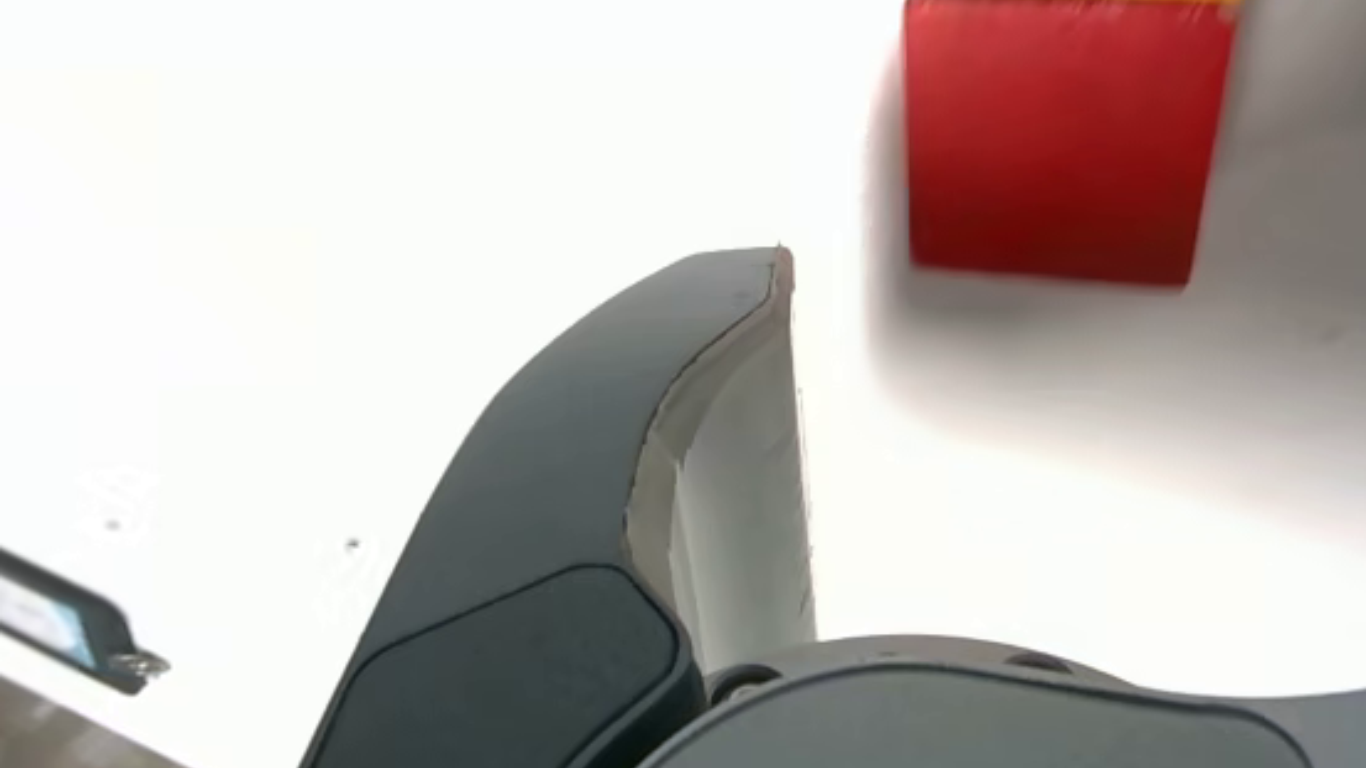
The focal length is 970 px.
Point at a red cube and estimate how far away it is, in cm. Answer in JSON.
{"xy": [1063, 112], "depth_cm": 12.3}
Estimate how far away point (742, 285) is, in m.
0.11
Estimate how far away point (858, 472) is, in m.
0.23
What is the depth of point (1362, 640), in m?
0.20
